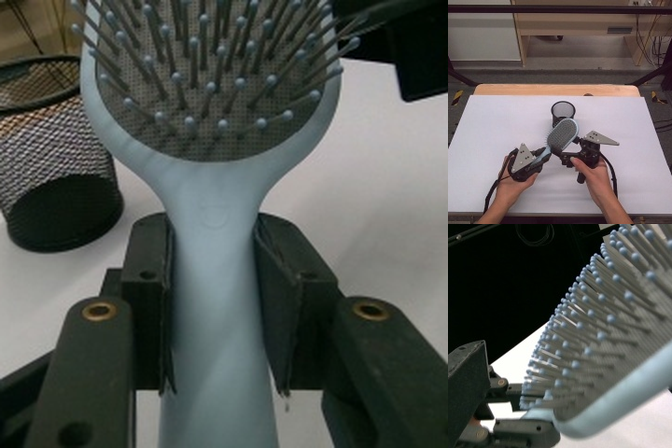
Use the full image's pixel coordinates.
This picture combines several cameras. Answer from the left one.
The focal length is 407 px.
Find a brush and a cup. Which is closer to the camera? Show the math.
Brush: pixel (213, 187), depth ≈ 9.1 cm
Cup: pixel (40, 148), depth ≈ 21.9 cm
Compare the depths: 9.1 < 21.9
Closer to the camera: brush
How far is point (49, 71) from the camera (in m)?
0.26
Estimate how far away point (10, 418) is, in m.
0.06
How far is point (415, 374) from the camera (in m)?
0.05
